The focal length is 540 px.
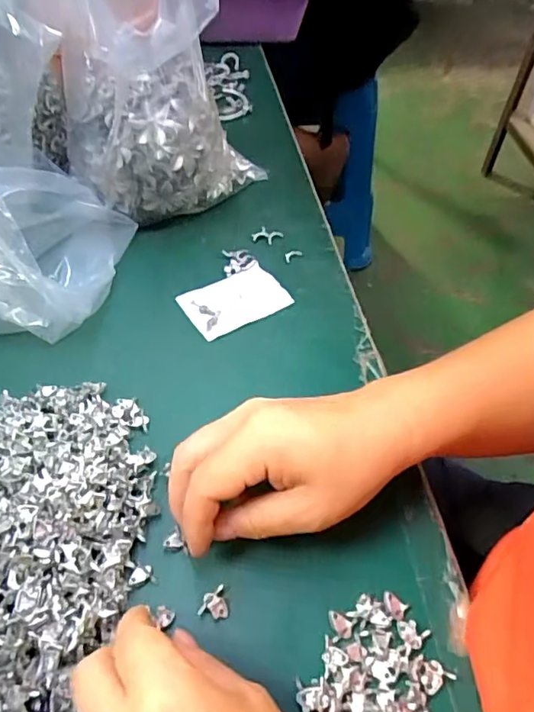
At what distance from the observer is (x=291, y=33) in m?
0.70

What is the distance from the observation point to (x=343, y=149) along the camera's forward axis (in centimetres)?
122.5

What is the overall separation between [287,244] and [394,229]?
3.710 feet

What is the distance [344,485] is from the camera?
0.844 feet

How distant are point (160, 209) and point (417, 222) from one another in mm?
1247

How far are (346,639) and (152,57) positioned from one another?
15.14 inches

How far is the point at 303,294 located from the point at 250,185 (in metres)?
0.15

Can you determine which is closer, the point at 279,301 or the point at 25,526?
the point at 25,526

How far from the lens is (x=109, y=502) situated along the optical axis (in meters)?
0.30

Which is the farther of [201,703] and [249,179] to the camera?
[249,179]

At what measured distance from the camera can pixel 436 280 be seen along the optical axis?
1.54 m

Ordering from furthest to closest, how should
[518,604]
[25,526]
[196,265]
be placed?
[196,265], [25,526], [518,604]

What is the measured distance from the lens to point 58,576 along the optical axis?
0.26 m

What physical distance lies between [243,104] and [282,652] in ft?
1.83

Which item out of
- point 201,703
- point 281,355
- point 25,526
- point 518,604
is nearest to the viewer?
point 201,703

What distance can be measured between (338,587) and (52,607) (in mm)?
147

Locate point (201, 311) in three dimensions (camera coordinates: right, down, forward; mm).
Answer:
(-51, -34, 415)

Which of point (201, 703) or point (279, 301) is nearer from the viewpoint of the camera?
point (201, 703)

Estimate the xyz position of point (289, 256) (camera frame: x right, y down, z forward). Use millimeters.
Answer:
(18, -84, 461)

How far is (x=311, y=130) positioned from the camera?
1222 mm

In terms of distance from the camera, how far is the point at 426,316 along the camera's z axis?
152.0 centimetres

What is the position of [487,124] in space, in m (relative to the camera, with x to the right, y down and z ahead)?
(0.782, -0.825, 1.985)

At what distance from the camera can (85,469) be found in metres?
0.30
